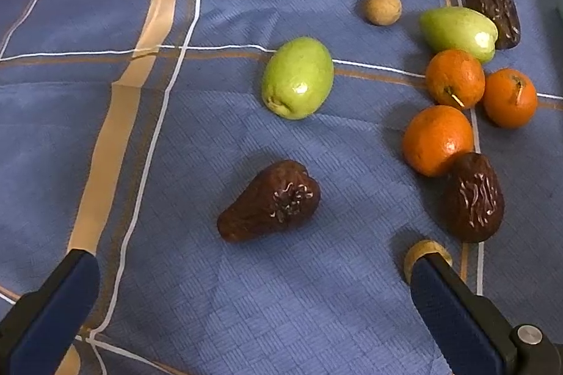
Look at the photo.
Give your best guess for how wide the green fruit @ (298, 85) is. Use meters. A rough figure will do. 0.04 meters
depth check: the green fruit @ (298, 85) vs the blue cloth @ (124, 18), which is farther The blue cloth
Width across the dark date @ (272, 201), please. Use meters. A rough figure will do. 0.03 meters
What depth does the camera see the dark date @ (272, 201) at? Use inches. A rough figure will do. 7 inches
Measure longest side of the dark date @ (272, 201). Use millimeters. 53 millimeters
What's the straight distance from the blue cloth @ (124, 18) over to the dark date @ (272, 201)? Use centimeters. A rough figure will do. 22 centimeters
